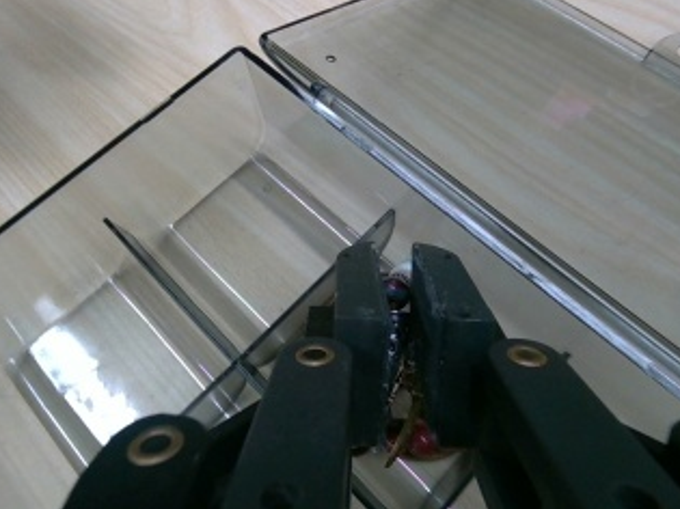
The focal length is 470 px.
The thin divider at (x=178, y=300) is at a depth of fifteen centimetres.
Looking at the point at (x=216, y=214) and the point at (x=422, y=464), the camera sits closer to the point at (x=422, y=464).
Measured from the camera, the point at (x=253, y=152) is seventeen centimetres away.
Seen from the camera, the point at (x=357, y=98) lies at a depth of eighteen centimetres.
